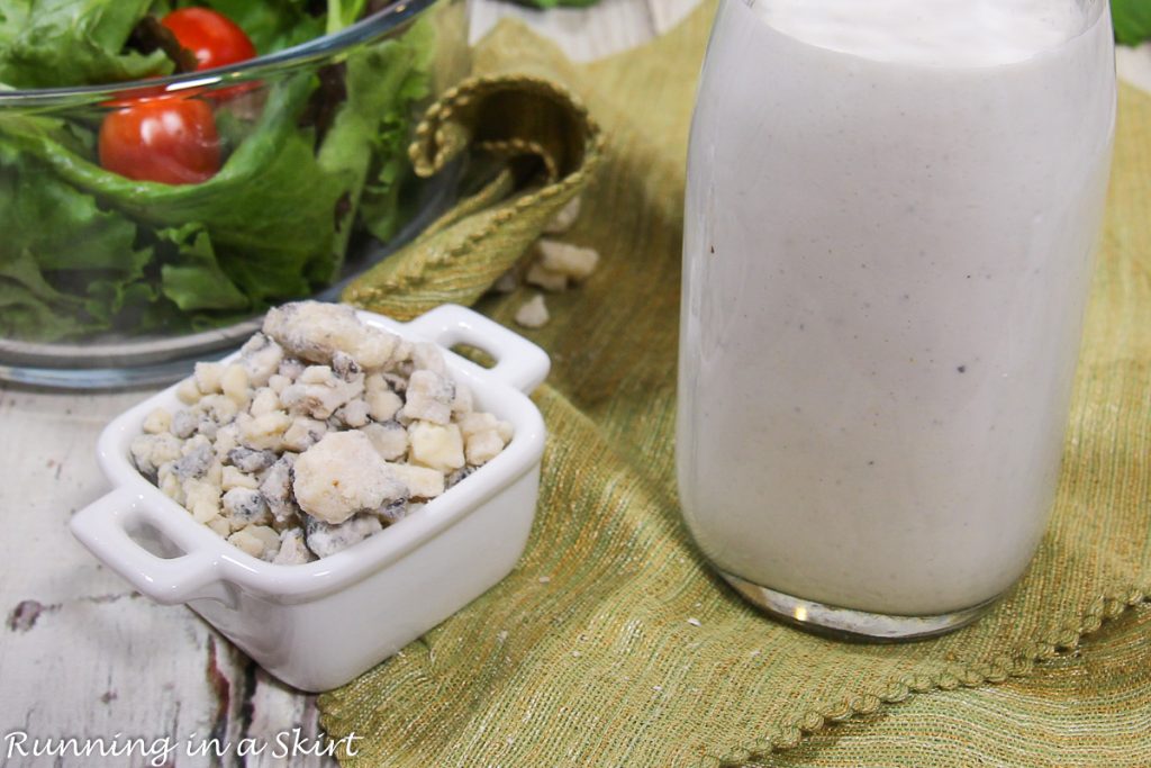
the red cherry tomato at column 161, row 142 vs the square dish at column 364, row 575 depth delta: 3 inches
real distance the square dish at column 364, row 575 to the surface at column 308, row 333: 2 inches
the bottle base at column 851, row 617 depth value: 18 inches
